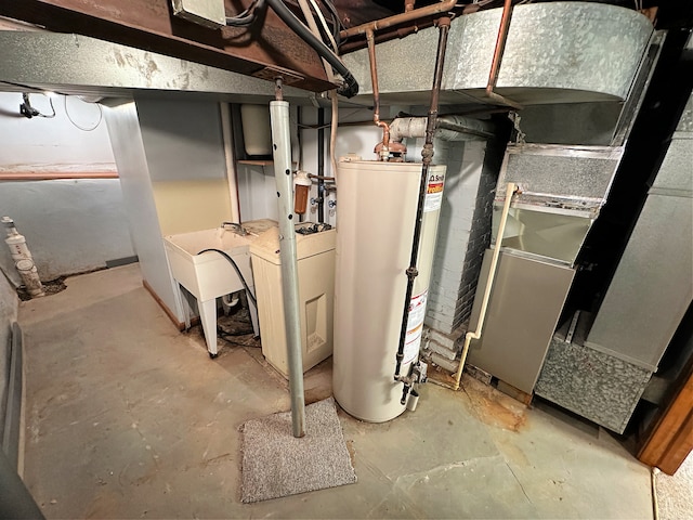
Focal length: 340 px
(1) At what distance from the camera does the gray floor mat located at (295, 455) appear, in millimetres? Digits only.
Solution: 1561
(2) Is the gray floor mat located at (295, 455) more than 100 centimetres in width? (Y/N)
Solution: N
